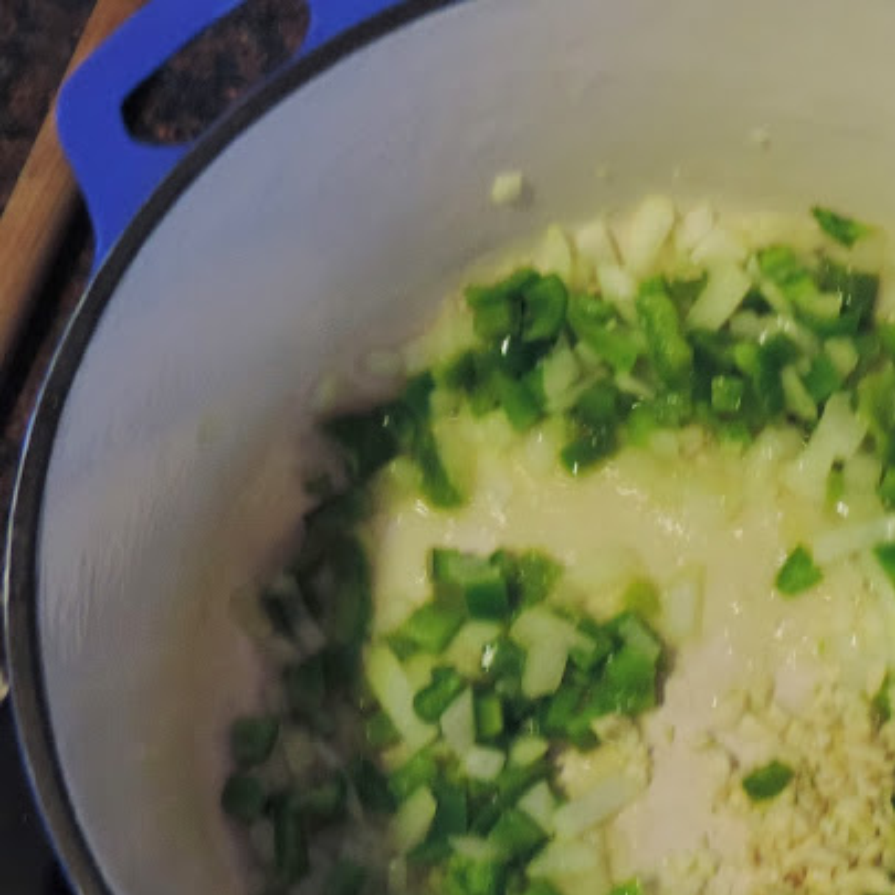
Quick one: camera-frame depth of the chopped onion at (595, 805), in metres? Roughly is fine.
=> 0.39 m.
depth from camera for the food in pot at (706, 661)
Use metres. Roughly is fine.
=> 0.40 m.
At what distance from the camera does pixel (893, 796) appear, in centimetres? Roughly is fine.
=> 39 cm.
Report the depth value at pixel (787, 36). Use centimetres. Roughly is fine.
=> 37 cm.
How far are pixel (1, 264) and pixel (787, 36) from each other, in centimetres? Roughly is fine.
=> 16 cm.
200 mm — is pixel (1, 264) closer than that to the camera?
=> No.
